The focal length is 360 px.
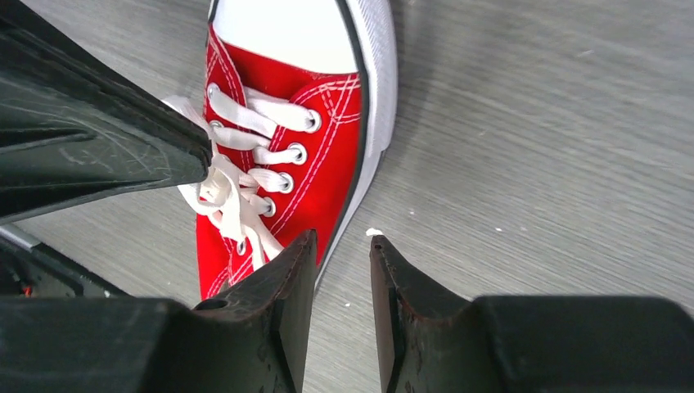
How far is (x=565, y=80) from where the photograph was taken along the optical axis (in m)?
0.145

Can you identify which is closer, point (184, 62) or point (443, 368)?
point (443, 368)

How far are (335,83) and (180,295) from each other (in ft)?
0.839

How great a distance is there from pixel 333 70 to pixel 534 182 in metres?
0.107

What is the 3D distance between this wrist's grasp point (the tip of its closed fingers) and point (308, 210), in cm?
2.6

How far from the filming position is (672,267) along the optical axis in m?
0.159

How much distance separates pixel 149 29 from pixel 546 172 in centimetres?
23.1

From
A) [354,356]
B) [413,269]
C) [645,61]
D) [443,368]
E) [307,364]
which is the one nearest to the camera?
[443,368]

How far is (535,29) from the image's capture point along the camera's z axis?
141mm

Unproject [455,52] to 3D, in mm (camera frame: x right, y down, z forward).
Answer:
(47, -64, 155)

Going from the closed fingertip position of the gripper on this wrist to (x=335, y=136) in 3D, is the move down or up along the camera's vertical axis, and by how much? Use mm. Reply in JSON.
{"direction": "up", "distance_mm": 43}

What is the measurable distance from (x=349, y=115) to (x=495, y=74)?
67 mm

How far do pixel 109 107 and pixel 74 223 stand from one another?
28.9 cm

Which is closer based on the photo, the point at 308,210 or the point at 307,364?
the point at 308,210

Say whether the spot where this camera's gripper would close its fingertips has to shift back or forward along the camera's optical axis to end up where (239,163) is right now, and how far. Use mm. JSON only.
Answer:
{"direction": "forward", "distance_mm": 20}

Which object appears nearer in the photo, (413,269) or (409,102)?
(413,269)

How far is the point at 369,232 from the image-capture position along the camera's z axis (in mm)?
210

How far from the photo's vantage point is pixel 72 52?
0.334 ft

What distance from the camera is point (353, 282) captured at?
23.0 centimetres

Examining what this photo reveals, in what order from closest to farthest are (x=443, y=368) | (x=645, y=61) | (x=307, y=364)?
1. (x=443, y=368)
2. (x=645, y=61)
3. (x=307, y=364)

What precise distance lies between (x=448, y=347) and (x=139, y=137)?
108 mm

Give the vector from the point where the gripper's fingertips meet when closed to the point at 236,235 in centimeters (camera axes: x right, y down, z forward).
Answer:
(-4.8, 0.0, 1.0)

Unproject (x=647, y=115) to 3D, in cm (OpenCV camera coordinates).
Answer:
(12.0, -3.3, 14.0)

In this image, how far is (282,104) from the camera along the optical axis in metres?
0.147

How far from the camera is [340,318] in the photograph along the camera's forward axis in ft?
0.814

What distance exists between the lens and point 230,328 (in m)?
0.045

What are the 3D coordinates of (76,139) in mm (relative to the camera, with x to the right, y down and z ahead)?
(-81, -17, 105)
